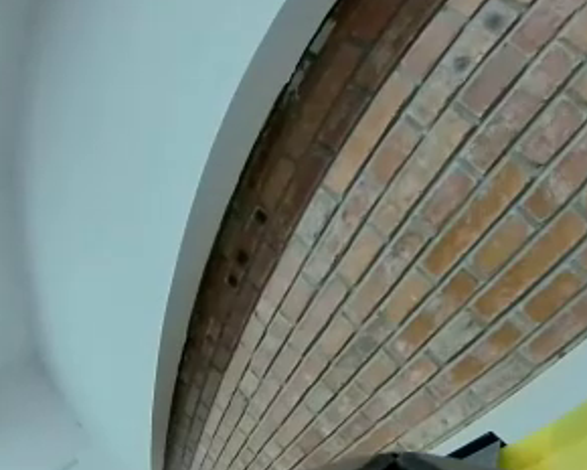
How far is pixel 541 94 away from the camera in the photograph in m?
0.335

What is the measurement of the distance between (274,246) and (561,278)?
0.553 metres

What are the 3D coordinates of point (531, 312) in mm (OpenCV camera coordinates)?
(367, 113, 369)

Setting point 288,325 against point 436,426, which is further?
point 288,325

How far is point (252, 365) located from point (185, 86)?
0.662 metres

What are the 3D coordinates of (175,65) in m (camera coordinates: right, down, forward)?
(-0.236, -0.319, 0.588)

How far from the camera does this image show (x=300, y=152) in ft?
1.972

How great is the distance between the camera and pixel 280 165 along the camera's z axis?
2.081ft

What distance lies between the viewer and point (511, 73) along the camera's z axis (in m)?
0.359

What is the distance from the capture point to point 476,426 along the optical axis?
425 mm

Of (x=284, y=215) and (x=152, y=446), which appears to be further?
(x=152, y=446)

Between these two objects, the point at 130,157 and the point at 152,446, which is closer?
the point at 130,157

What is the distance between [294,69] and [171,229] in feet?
1.258

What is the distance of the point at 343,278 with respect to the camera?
0.584 meters

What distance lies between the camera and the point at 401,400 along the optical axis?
1.775 feet

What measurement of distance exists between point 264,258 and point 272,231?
0.220 feet

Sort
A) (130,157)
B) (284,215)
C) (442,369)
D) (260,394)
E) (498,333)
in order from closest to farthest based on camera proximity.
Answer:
1. (498,333)
2. (442,369)
3. (284,215)
4. (130,157)
5. (260,394)

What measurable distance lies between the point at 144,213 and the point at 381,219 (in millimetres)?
524

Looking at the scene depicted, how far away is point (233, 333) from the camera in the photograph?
0.823m

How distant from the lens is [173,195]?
2.080 feet

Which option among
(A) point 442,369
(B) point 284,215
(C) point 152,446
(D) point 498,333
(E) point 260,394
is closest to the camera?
(D) point 498,333

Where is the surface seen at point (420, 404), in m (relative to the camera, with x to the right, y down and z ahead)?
(0.239, 0.340, 0.515)

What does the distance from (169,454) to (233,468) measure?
66.1 centimetres
